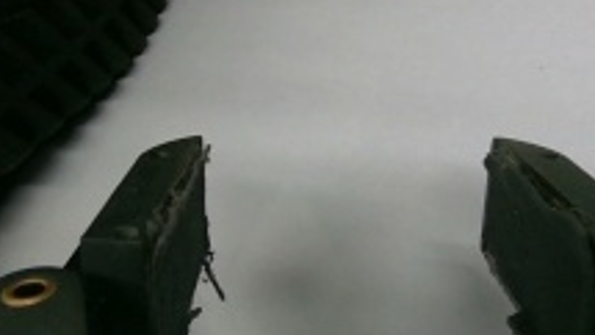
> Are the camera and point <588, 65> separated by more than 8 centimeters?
yes
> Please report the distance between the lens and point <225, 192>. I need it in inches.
5.4 inches
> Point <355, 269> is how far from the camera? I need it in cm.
12.2 centimeters
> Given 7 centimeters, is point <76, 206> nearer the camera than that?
no
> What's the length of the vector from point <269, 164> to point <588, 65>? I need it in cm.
7.6 centimeters
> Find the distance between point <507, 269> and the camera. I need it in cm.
8.9 centimeters
